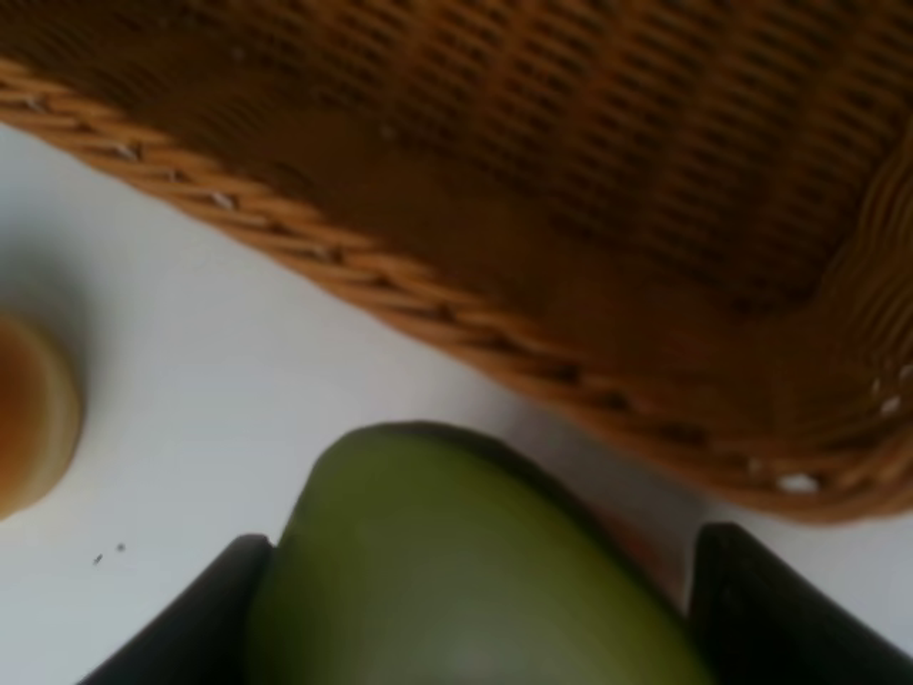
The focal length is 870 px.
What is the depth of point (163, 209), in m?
0.275
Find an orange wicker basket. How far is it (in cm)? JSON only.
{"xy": [632, 206], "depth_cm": 23.1}
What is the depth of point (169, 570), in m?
0.279
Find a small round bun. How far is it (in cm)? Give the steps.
Location: (39, 400)
Endpoints: (39, 331), (39, 498)
Apparent size = 498 - 331 = 167 px
True size ≈ 5.2 cm
Distance from the camera = focal length * true size / apparent size = 870 * 5.2 / 167 = 27.1 cm
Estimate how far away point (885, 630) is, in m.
0.231
